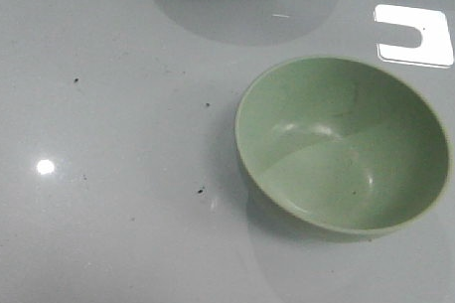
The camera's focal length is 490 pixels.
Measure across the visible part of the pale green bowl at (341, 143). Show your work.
Physical span: about 13.5 cm
Opposite edges: (248, 90), (436, 200)
Span in pixels = sqrt((436 - 248)^2 + (200 - 90)^2) = 218 px
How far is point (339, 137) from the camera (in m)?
0.37
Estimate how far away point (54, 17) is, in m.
0.43
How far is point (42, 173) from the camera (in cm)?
35.6
